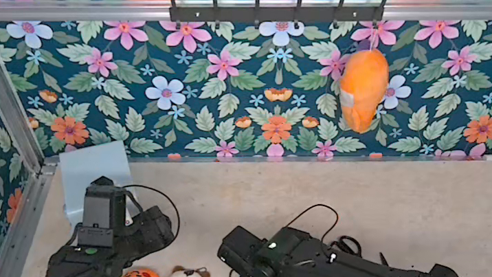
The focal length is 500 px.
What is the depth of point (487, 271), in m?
1.017
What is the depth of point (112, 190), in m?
0.724
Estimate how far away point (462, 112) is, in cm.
116.8
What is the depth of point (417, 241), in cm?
108.8
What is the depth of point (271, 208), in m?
1.136
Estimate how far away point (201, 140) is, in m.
1.234
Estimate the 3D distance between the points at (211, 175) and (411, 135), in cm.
49.1
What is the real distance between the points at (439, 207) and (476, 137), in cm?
22.2
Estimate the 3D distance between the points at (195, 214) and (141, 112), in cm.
26.5
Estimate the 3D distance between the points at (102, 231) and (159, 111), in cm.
52.4
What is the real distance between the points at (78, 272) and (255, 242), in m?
0.272
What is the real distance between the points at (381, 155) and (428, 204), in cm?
18.5
